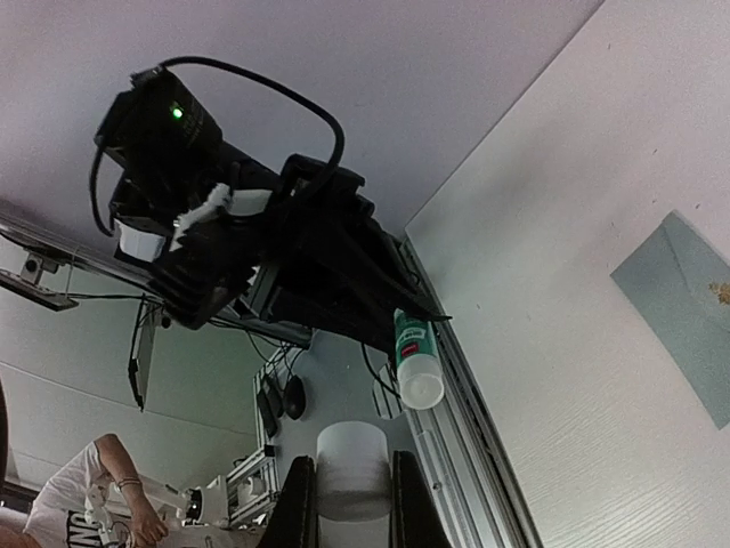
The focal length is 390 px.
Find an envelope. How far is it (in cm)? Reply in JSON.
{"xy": [686, 303], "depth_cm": 31.1}
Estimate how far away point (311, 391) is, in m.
0.81
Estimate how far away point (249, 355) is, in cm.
148.0
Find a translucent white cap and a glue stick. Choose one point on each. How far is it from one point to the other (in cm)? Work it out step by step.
Translucent white cap: pixel (353, 468), depth ~ 8.3 cm
Glue stick: pixel (416, 360), depth ~ 15.8 cm
Offset in the image plane ~ 2.7 cm
Depth offset = 15.8 - 8.3 = 7.5 cm
Straight-line distance = sqrt(offset in the image plane**2 + depth offset**2) = sqrt(2.7**2 + 7.5**2) = 8.0 cm
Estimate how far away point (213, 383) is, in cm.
156.2
